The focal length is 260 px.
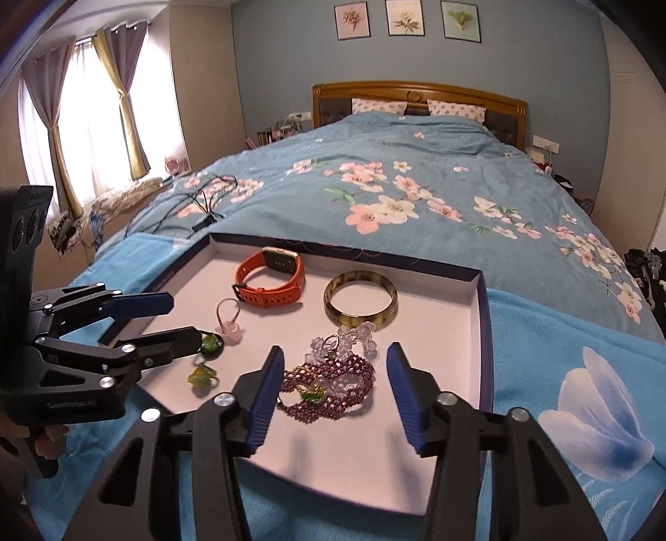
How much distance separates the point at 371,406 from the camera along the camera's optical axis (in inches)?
5.68

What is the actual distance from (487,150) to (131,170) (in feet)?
9.459

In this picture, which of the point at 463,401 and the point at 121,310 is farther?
the point at 121,310

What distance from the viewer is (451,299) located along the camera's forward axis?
20.9cm

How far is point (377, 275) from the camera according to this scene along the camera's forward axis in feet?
0.756

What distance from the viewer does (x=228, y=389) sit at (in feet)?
0.518

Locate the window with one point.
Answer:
(88, 137)

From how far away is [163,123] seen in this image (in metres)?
1.783

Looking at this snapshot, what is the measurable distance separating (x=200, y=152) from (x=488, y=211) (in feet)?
8.168

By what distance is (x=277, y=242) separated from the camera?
0.258m

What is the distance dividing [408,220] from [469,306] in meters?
0.281

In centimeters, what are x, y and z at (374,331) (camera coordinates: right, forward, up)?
(3.1, 19.0, -4.6)

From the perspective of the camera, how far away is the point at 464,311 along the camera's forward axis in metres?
0.199

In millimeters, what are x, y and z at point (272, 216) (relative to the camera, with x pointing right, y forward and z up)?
(-118, 491, 106)

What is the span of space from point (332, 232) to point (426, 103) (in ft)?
6.018

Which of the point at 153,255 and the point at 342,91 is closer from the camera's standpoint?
the point at 153,255

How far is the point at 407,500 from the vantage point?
92 mm

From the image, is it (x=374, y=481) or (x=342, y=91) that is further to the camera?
(x=342, y=91)
